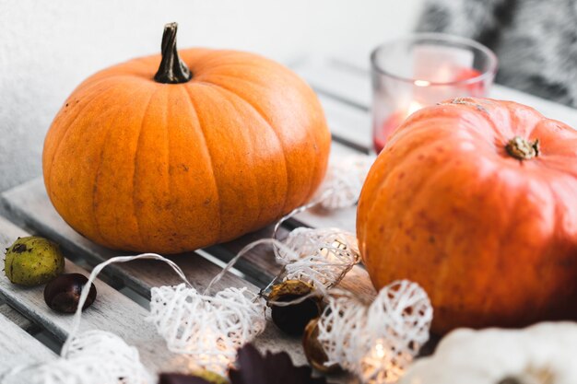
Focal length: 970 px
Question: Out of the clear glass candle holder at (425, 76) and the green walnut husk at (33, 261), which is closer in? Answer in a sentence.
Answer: When the clear glass candle holder at (425, 76) and the green walnut husk at (33, 261) are compared by distance to the camera, the closer is the green walnut husk.

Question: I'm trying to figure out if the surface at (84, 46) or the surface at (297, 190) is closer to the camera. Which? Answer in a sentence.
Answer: Of the surface at (84, 46) and the surface at (297, 190), the camera is closer to the surface at (297, 190).

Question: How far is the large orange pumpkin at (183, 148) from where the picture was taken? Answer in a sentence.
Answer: The range from the camera to the large orange pumpkin at (183, 148) is 57.6 centimeters.

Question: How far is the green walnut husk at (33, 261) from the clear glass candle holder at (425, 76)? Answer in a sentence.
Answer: The estimated distance from the clear glass candle holder at (425, 76) to the green walnut husk at (33, 261) is 36.9 centimeters.

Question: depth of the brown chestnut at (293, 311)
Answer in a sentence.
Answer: The brown chestnut at (293, 311) is at a depth of 55.2 centimeters.

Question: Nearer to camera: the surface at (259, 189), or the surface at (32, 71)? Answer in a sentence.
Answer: Of the two, the surface at (259, 189) and the surface at (32, 71), the one nearest the camera is the surface at (259, 189).

